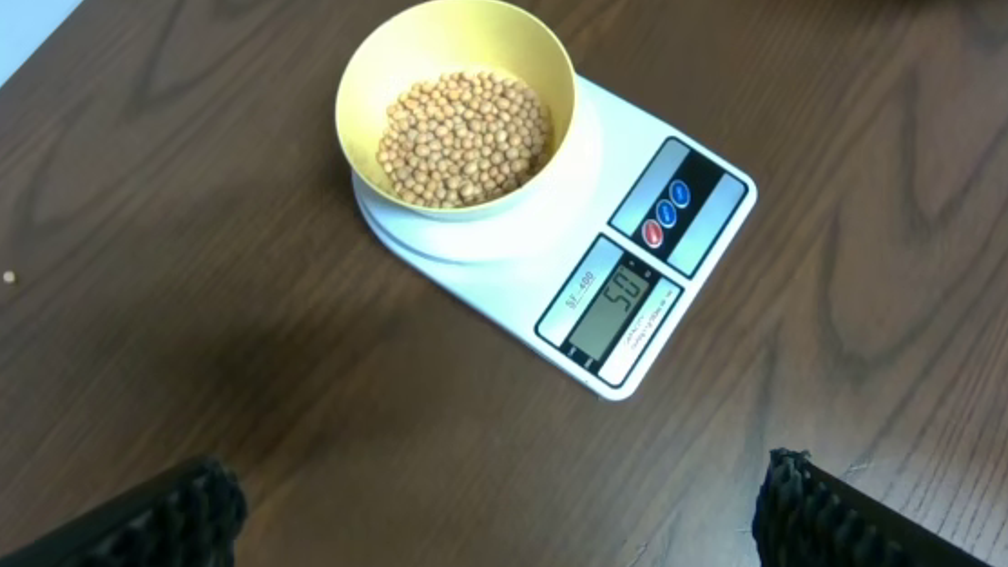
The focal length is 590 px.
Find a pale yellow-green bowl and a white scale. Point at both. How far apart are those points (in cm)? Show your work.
Pale yellow-green bowl: pixel (459, 33), depth ≈ 31.6 cm
White scale: pixel (581, 267), depth ≈ 31.9 cm
Gap in the image plane ≈ 14.2 cm
Depth gap = 31.9 - 31.6 = 0.3 cm
Total distance = √(gap in the image plane² + depth gap²) = √(14.2² + 0.3²) = 14.2 cm
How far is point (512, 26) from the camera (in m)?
0.304
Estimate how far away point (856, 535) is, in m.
0.077
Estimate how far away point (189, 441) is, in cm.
32.8
